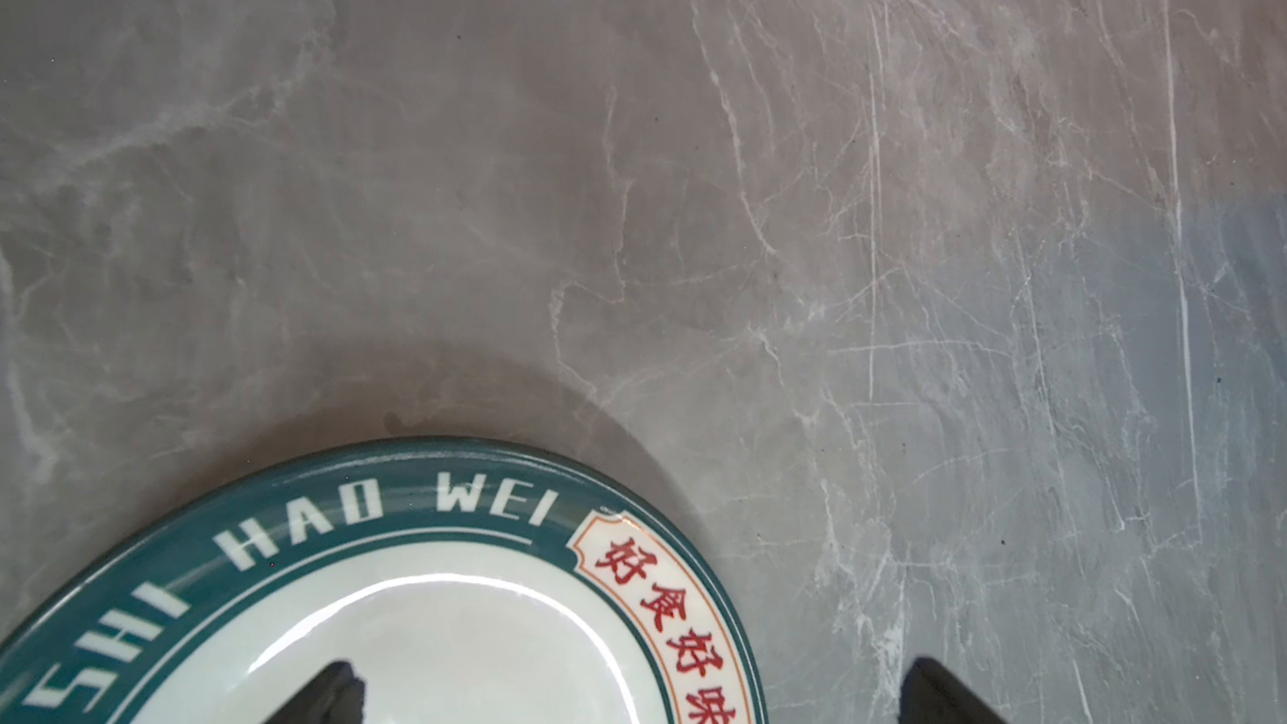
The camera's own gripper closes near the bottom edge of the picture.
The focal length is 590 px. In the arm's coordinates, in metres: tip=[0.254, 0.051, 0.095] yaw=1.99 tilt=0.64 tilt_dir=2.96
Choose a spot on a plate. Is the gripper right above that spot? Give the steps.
Plate: pixel (529, 619)
Where the gripper would land: (521, 570)
Offset right in the picture ≈ 0.002 m
Offset up in the picture ≈ -0.014 m
Picture right, in the arm's axes = (cos(yaw), sin(yaw)) = (cos(1.99), sin(1.99)) = (-0.407, 0.913)
Picture up, in the arm's axes = (-sin(yaw), cos(yaw)) = (-0.913, -0.407)
Move = offset right · picture right + offset up · picture up = 0.002 · (-0.407, 0.913) + (-0.014) · (-0.913, -0.407) = (0.012, 0.008) m
Goal = tip + move = (0.254, 0.051) + (0.012, 0.008) = (0.266, 0.059) m
Length of the move = √(0.012² + 0.008²) = 0.014 m
Lined up (within 0.02 m)? 0.014 < 0.02, so yes
